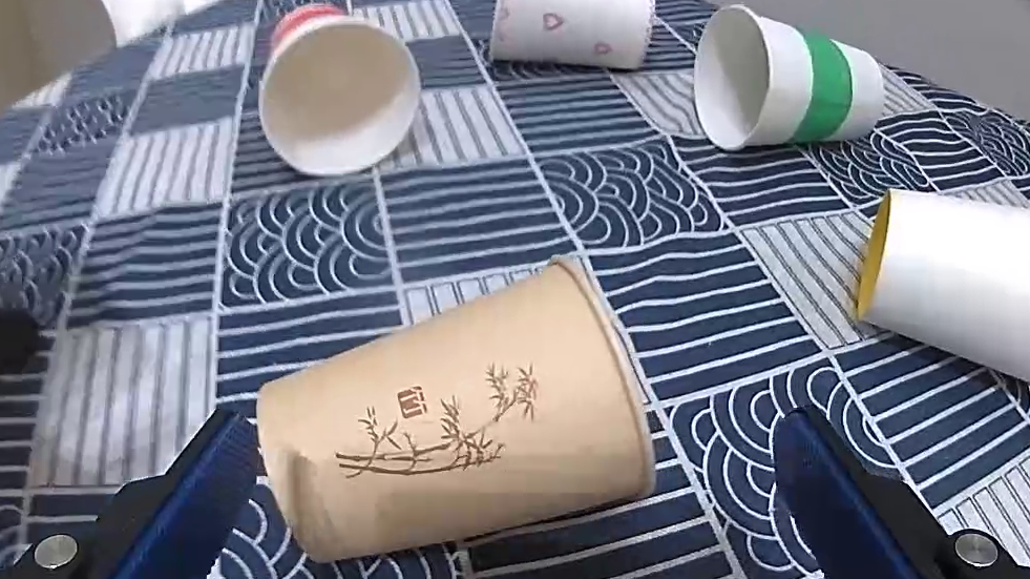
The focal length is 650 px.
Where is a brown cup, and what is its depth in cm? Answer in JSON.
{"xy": [495, 414], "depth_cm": 13.7}
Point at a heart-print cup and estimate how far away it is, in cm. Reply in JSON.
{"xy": [559, 11], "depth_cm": 34.6}
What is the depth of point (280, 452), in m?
0.136
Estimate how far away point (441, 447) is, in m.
0.136
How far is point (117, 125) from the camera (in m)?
0.337
